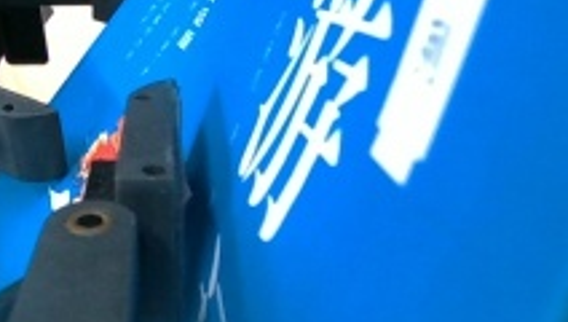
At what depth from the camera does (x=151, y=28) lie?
0.164m

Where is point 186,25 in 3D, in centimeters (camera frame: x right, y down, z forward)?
(-2.6, -3.7, 15.4)

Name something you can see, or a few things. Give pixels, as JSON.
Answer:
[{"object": "blue book", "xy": [405, 108]}]

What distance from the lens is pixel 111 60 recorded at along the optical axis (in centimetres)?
17.2

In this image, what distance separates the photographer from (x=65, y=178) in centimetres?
15.1

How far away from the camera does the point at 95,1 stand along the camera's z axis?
0.201 metres

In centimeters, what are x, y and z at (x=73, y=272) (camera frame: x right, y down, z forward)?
(-2.2, 1.2, 5.9)

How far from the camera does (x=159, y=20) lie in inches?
6.43

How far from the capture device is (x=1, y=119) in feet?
0.430

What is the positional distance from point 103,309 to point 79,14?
0.390m

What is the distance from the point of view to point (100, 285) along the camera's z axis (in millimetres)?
58

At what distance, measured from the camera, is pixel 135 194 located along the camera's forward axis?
0.245 feet
